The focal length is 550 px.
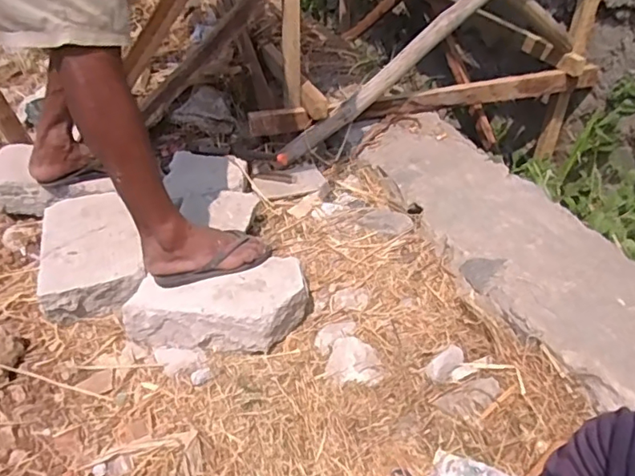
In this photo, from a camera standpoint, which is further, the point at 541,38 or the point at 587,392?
the point at 541,38

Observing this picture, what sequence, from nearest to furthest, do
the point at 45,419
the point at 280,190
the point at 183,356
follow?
the point at 45,419 < the point at 183,356 < the point at 280,190

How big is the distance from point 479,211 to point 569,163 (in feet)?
3.30

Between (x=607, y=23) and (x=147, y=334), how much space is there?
1.91 meters

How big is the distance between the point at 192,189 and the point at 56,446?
0.66 m

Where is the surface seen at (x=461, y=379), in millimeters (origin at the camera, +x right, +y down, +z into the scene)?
(247, 243, 941)

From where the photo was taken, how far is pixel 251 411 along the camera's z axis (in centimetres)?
88.8

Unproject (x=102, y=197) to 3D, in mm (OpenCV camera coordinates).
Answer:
(-518, -97, 1318)

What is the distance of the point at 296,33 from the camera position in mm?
1569

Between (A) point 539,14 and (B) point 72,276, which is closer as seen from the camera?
(B) point 72,276

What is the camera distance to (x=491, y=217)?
1289mm

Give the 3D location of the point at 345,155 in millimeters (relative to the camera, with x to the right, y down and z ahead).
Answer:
(85, -244, 1627)

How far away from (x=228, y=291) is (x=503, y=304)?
525 mm

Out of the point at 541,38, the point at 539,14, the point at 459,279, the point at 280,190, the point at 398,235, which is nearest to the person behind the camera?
the point at 459,279

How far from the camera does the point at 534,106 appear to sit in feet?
7.75

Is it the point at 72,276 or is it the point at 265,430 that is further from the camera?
the point at 72,276

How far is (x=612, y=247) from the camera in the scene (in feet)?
4.05

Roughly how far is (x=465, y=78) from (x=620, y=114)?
0.94 meters

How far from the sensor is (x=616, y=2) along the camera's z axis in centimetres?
192.7

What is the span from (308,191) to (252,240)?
402 mm

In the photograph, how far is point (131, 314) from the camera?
101.3cm

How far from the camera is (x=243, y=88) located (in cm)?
186.4

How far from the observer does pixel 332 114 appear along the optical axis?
161.3cm
